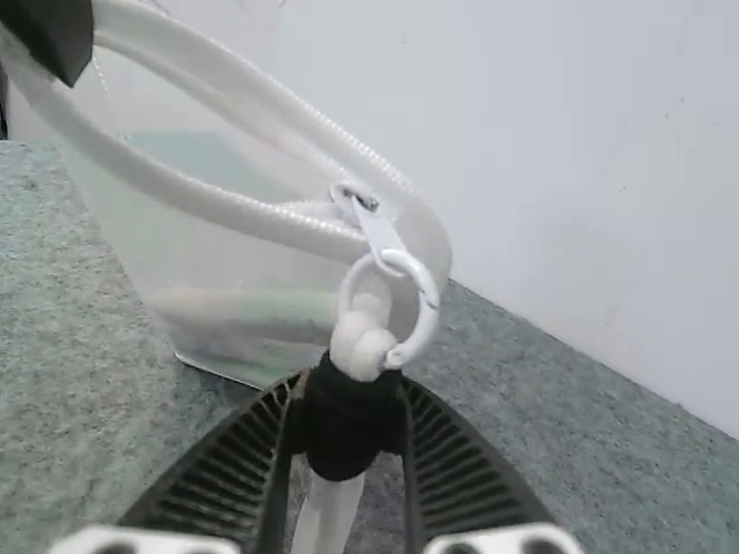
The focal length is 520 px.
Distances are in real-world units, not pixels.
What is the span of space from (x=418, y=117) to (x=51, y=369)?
341 millimetres

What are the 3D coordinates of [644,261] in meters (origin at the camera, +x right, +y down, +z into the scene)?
(0.194, -0.012, 0.383)

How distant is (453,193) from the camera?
0.47 metres

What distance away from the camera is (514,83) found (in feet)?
1.32

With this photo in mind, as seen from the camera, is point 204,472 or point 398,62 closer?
point 204,472

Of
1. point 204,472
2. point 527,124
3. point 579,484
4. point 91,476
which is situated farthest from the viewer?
point 527,124

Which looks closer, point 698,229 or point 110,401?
point 110,401

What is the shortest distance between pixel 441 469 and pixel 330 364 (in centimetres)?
3.8

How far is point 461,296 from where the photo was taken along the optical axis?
440mm

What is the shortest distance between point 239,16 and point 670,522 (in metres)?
0.58

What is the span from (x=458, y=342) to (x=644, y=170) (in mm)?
177

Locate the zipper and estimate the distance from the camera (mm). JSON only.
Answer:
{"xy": [382, 236], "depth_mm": 122}

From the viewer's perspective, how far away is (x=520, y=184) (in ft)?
1.39

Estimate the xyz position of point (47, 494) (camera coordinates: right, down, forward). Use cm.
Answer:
(-13.5, 8.9, 21.2)

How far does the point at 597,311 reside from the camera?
1.372 feet

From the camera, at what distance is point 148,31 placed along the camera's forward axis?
0.13 meters

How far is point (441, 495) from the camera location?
3.49 inches

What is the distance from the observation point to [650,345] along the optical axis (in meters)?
0.40
